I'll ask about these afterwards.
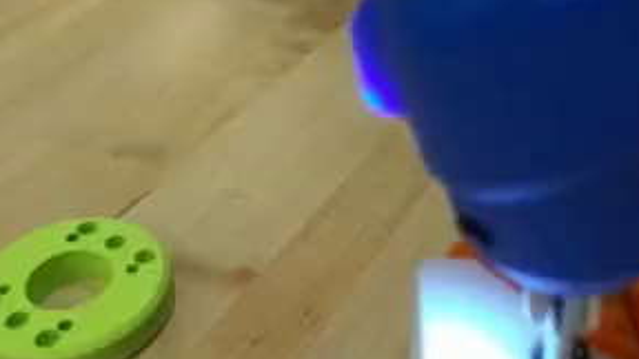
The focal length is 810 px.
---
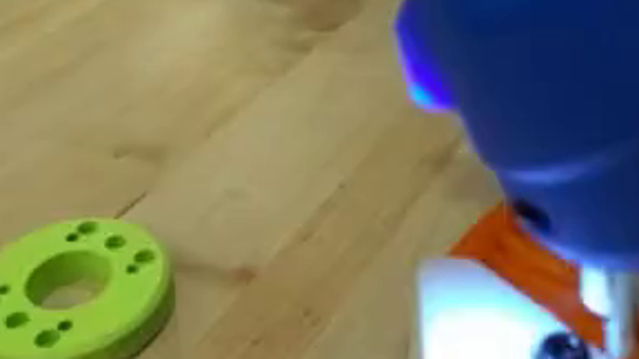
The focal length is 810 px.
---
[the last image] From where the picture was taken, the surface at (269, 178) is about 46cm away.
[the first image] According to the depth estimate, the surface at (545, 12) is 7cm from the camera.
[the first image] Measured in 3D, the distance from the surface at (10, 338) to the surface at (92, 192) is 12cm.
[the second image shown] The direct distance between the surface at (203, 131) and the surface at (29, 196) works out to 10cm.
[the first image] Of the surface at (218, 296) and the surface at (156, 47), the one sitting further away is the surface at (156, 47).
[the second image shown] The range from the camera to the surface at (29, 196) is 46cm.
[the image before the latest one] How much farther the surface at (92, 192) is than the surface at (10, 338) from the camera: 11cm.
